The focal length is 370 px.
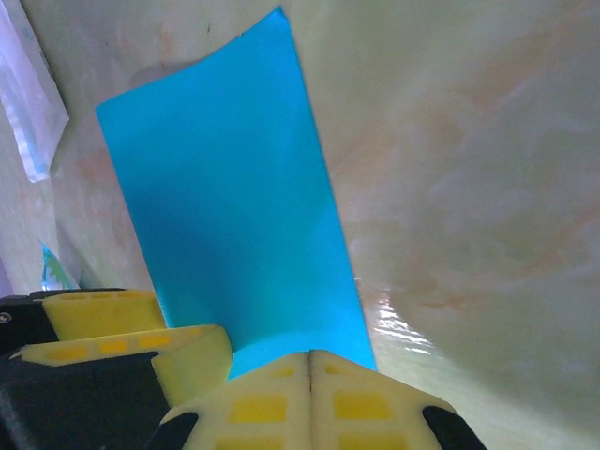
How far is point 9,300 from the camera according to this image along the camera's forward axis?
0.152 meters

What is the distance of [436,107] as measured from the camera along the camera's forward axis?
0.078 m

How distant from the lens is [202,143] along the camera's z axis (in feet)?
0.417

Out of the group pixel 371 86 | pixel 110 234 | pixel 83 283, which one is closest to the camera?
pixel 371 86

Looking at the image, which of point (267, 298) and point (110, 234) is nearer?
point (267, 298)

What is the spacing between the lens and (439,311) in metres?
0.091

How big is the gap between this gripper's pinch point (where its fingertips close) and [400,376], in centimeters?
3.0

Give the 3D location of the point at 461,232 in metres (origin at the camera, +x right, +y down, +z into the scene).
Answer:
(0.036, 0.002, 0.082)

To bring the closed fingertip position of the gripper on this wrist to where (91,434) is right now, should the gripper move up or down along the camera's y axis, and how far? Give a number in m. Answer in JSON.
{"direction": "down", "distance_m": 0.017}

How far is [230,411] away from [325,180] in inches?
2.44

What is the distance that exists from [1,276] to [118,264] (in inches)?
19.50

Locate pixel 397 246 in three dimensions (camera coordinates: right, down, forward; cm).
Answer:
(2.4, 0.5, 9.3)

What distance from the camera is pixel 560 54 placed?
6.2 centimetres

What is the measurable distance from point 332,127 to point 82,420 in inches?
3.87

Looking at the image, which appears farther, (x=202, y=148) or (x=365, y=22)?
(x=202, y=148)

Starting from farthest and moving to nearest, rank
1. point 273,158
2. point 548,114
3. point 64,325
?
point 64,325, point 273,158, point 548,114

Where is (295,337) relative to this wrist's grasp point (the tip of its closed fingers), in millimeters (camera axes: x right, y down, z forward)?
(-4, 2, 33)

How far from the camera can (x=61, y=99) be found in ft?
0.665

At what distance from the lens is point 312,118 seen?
100mm

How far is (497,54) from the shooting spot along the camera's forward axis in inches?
2.68

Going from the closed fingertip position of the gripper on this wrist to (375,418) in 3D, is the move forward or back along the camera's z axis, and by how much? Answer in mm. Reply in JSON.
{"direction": "back", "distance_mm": 31}

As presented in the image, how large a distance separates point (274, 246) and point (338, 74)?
0.185 feet

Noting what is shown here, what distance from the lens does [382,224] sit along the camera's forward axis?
95 mm

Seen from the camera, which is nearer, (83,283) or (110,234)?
(110,234)

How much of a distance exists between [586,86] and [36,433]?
0.445ft

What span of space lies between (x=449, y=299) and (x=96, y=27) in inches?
7.21

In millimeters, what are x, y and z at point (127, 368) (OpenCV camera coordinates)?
(-47, 38, 97)
